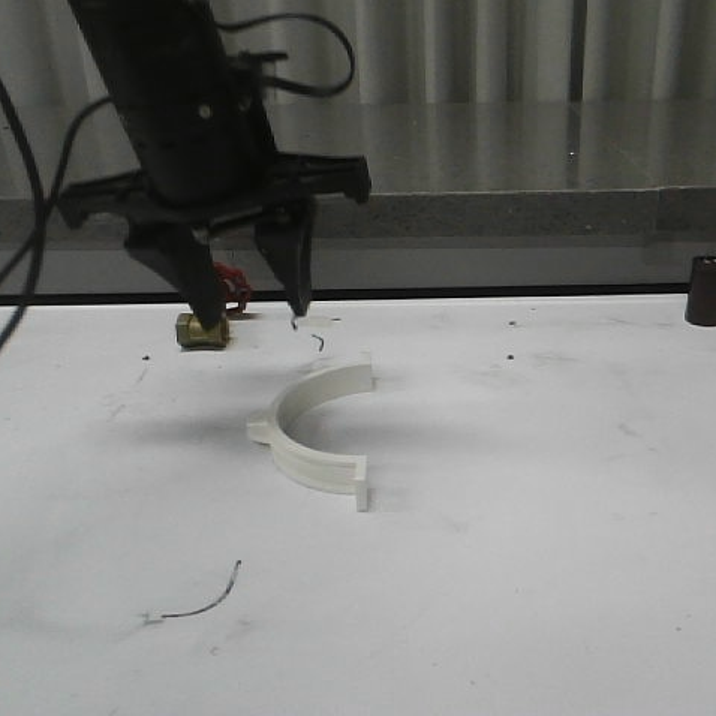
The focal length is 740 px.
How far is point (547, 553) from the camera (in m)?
0.350
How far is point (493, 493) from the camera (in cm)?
39.7
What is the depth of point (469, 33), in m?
1.237
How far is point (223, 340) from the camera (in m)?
0.565
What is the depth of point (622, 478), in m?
0.406
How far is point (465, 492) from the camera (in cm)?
39.8
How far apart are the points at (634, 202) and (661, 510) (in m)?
0.315
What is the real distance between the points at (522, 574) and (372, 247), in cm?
38.3
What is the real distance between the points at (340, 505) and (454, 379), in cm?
15.8
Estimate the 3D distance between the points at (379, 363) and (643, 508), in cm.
23.7
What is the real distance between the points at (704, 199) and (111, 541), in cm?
50.7
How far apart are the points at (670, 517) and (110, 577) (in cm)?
27.1
